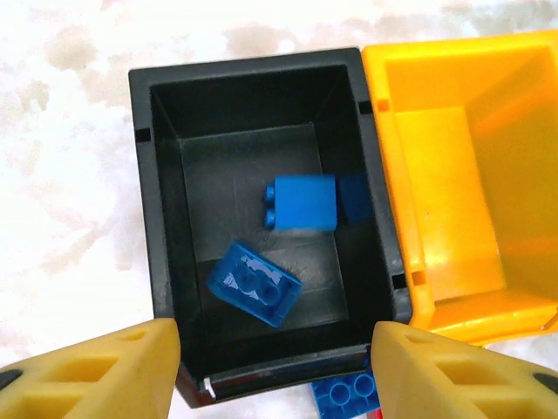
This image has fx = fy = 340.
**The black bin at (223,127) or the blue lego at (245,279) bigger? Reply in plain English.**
I think the black bin.

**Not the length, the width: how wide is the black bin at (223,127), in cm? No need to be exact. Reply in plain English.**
That'd be about 12 cm.

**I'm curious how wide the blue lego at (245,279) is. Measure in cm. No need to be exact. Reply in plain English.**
3 cm or so.

